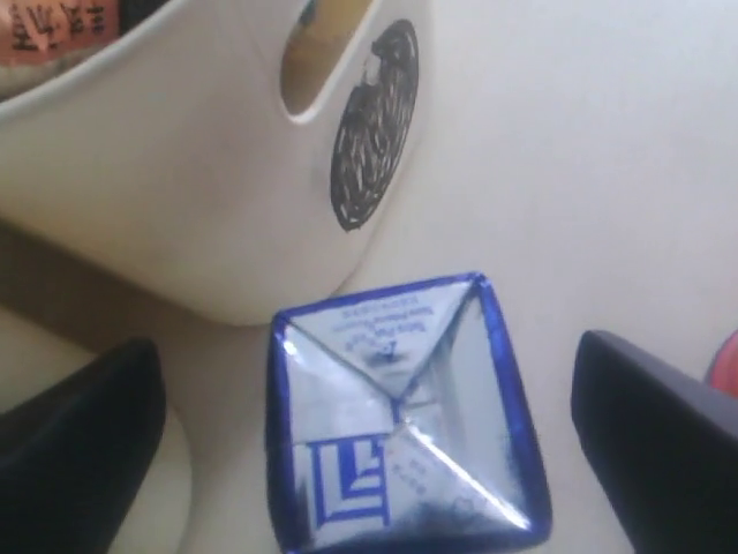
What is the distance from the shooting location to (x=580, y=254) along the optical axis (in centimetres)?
20.8

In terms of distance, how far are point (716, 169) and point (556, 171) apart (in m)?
0.056

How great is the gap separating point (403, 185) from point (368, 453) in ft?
0.505

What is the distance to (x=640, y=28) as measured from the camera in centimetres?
24.5

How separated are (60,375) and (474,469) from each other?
0.356ft

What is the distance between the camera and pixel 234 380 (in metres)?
0.216

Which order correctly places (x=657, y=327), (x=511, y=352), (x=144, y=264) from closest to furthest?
(x=511, y=352)
(x=144, y=264)
(x=657, y=327)

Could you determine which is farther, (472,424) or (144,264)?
(144,264)

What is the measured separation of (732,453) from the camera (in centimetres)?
7.0

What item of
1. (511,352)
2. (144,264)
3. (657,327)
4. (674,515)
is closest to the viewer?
(674,515)

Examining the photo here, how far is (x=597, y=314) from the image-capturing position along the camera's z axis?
0.198m

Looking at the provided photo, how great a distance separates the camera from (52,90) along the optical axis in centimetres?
8.6

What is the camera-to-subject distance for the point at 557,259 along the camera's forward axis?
209 millimetres

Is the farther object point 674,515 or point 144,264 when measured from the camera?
point 144,264

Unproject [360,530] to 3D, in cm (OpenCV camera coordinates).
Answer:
(-0.1, 4.5, 9.2)

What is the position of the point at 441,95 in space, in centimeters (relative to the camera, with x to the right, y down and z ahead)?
(3.3, -6.9, 25.3)

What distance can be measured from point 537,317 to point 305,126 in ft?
0.369

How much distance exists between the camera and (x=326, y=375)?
10.4 cm

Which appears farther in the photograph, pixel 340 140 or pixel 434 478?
pixel 340 140

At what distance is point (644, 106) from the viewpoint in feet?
0.750

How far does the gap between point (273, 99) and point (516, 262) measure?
123 mm

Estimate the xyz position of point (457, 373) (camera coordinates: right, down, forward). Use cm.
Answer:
(1.6, 2.1, 9.9)

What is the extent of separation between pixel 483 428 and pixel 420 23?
14.6cm
